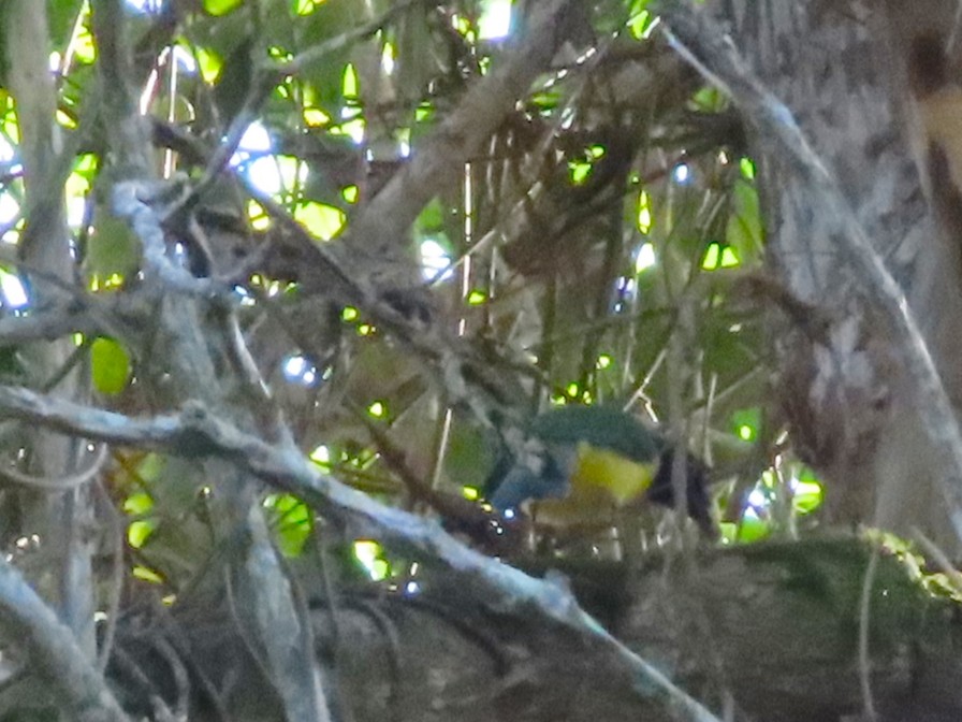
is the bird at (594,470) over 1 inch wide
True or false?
True.
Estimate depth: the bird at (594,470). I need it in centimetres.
178.0 centimetres.
